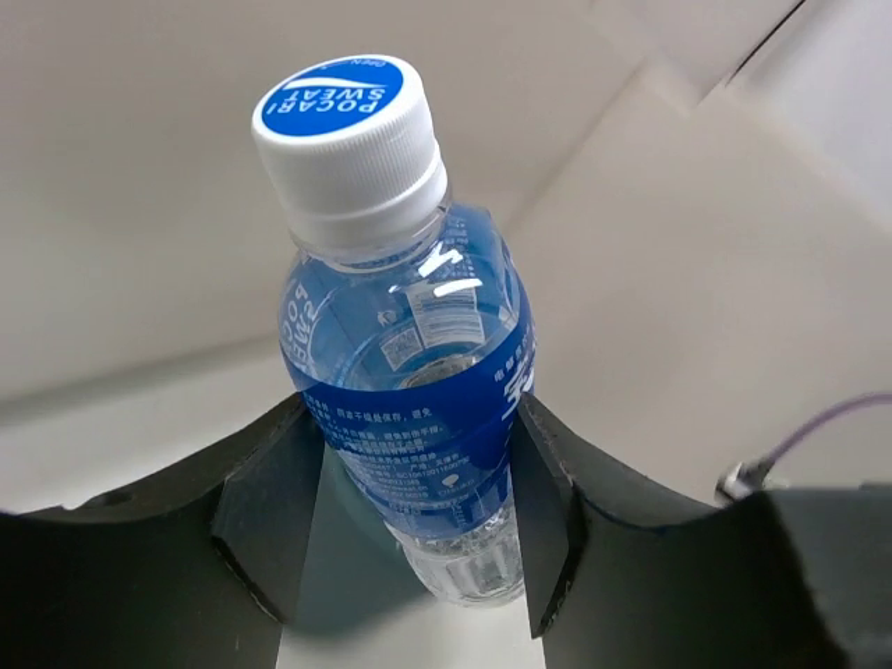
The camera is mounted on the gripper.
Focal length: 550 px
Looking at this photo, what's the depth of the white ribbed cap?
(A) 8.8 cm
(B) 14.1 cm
A
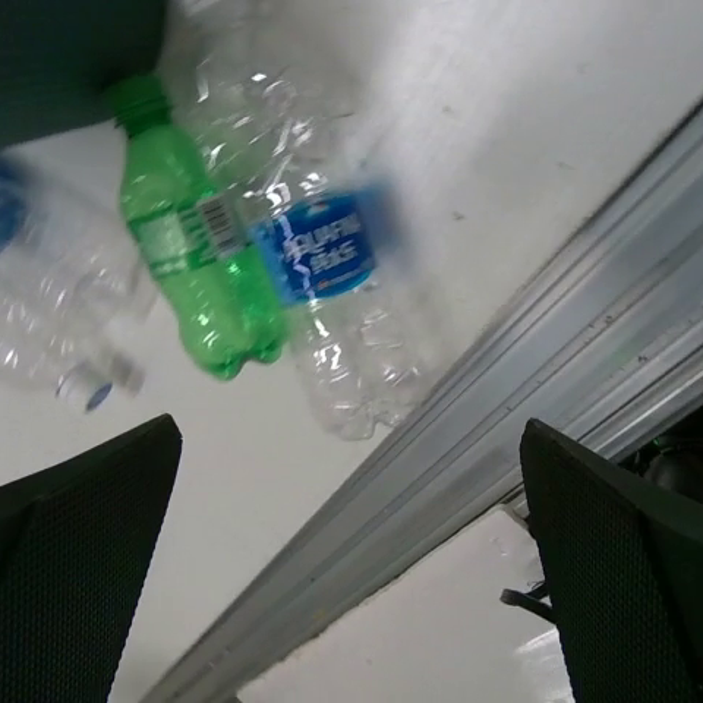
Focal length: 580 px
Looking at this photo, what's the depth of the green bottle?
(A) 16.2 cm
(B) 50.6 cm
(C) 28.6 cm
C
